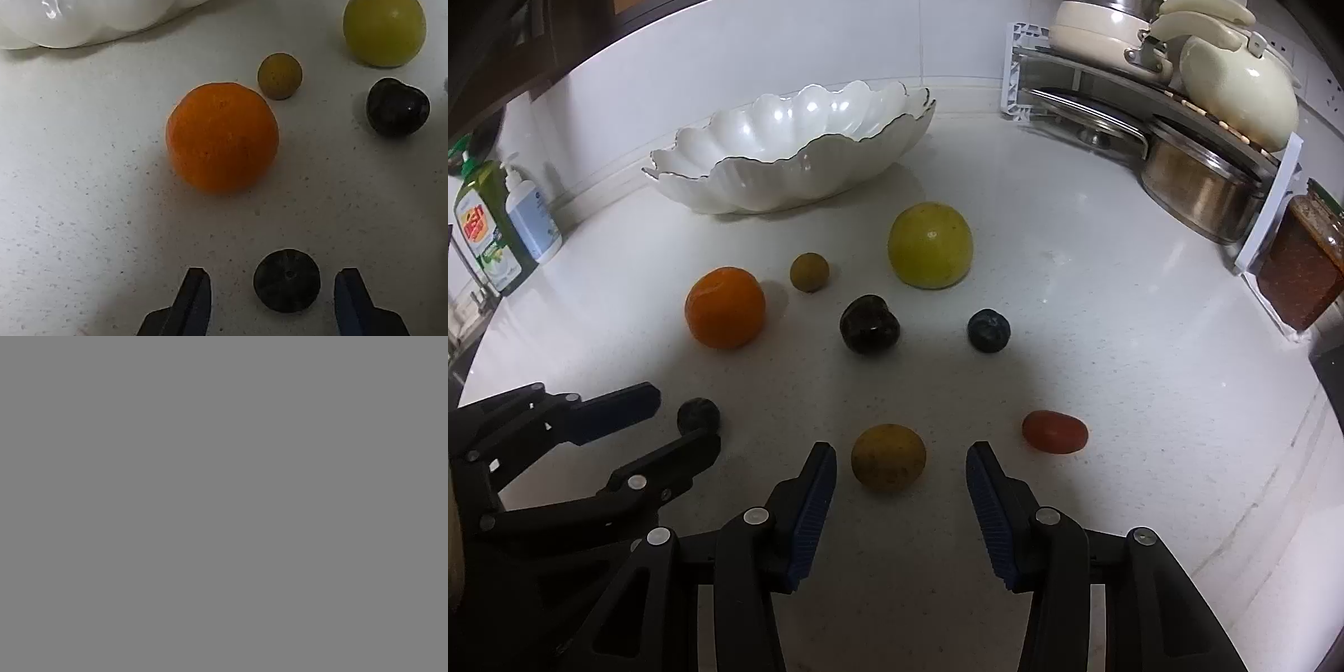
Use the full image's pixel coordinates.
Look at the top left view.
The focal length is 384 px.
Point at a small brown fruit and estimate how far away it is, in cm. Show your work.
Location: (279, 75)
Endpoints: (280, 52), (280, 100)
Size in pixels = 100 - 52 = 48 px
Real size ~ 2.4 cm
Depth = focal length * real size / size in pixels = 384 * 2.4 / 48 = 19.2 cm
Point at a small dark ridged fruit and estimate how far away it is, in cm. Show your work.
Location: (287, 280)
Endpoints: (252, 281), (320, 281)
Size in pixels = 320 - 252 = 68 px
Real size ~ 2.3 cm
Depth = focal length * real size / size in pixels = 384 * 2.3 / 68 = 13.0 cm
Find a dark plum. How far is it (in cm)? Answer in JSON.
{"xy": [396, 107], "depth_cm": 16.2}
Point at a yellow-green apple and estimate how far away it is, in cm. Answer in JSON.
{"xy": [384, 25], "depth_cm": 18.2}
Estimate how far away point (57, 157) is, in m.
0.171
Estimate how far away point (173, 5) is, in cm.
20.6
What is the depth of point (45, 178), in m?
0.164
